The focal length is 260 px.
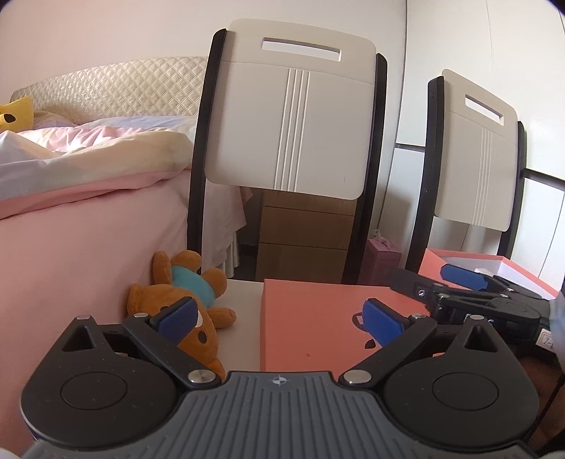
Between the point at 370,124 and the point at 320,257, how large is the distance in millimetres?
672

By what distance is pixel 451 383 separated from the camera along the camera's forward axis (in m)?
0.049

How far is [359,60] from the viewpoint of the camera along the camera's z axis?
40.5 centimetres

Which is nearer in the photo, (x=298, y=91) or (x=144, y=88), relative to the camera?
(x=298, y=91)

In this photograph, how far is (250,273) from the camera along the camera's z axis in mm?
1099

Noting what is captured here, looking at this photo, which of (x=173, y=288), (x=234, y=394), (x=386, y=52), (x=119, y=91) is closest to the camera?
(x=234, y=394)

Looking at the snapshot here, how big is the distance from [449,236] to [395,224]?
1.447ft

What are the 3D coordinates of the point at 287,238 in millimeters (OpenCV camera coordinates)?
(32, 6, 996)

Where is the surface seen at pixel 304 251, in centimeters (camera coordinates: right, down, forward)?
(10.0, 5.6, 102.4)

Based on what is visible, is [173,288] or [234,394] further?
[173,288]

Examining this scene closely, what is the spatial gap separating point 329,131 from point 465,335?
1.420 ft

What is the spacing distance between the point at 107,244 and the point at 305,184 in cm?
33.6

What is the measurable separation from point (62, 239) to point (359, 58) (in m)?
0.546

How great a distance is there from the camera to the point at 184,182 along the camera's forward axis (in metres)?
0.500

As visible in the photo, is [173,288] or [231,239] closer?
[173,288]

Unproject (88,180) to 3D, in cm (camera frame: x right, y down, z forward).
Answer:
(-25.5, -7.6, 28.2)

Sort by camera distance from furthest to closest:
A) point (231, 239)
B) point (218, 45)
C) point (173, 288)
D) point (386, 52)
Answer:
1. point (386, 52)
2. point (231, 239)
3. point (218, 45)
4. point (173, 288)

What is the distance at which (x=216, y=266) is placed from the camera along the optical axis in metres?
0.722

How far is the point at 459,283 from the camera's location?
0.231m

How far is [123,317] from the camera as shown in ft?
0.751

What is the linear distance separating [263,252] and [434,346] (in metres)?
0.934

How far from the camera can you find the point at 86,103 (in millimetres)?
1006

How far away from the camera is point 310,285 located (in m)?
0.444
